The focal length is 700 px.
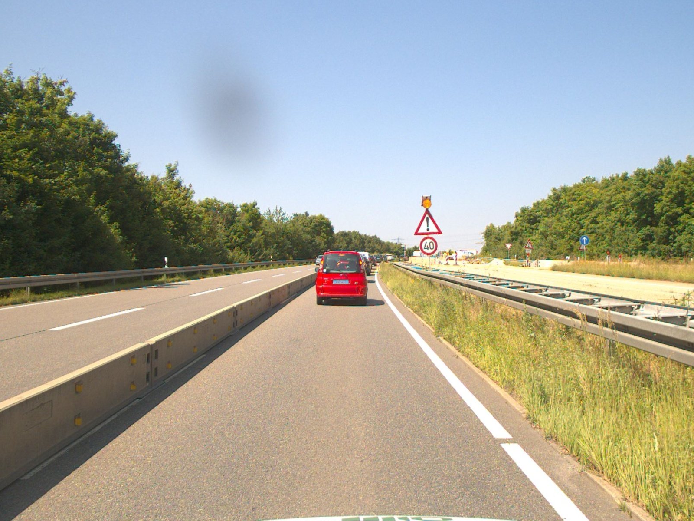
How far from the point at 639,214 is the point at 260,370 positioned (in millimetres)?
67255

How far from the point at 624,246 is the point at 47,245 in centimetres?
5831

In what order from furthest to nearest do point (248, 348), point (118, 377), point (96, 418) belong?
1. point (248, 348)
2. point (118, 377)
3. point (96, 418)

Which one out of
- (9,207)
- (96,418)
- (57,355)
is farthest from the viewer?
(9,207)

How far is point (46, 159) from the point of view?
96.8 feet

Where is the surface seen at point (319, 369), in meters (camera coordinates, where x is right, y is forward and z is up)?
(-0.37, 9.61, -1.43)

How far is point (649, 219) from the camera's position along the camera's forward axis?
68.4 metres

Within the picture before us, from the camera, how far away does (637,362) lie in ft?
23.7

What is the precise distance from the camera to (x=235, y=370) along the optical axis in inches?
375

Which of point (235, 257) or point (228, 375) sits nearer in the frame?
point (228, 375)

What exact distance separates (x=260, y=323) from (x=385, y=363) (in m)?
6.35

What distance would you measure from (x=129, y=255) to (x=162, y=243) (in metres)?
7.28

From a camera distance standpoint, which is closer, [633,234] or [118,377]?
[118,377]

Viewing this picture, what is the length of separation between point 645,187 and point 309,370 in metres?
66.0

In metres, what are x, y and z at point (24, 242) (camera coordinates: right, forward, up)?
(-11.51, 25.22, 0.62)

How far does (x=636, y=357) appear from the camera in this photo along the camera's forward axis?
746cm

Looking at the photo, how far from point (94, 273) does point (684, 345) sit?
2590 centimetres

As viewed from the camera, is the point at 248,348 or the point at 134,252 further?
the point at 134,252

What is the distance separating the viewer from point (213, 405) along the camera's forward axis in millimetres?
7267

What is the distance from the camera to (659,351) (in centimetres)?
623

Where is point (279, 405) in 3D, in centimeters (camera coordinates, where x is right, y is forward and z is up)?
(-70, 723, -142)

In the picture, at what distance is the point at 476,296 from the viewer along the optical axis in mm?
15497

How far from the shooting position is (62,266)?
92.3 ft
